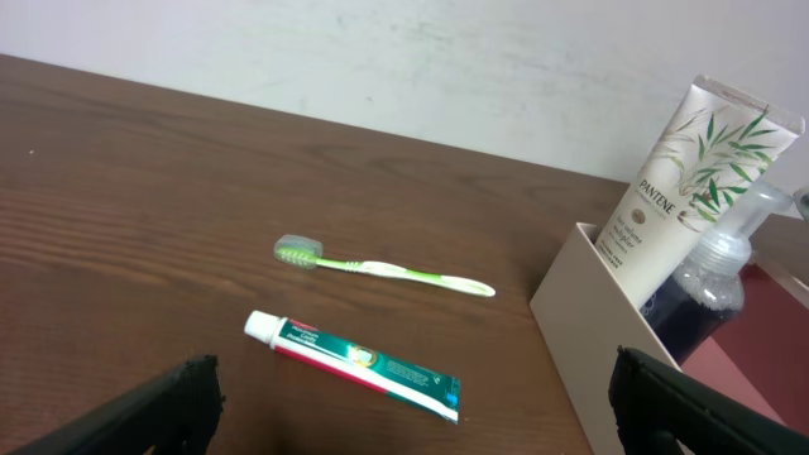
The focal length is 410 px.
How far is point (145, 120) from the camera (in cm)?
46.4
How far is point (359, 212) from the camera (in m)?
0.419
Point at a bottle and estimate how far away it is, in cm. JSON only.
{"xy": [698, 301], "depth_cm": 25.5}
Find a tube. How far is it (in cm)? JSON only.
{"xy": [728, 133], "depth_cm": 22.0}
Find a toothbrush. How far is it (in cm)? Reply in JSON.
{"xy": [298, 250], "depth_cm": 33.3}
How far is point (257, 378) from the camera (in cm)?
25.0
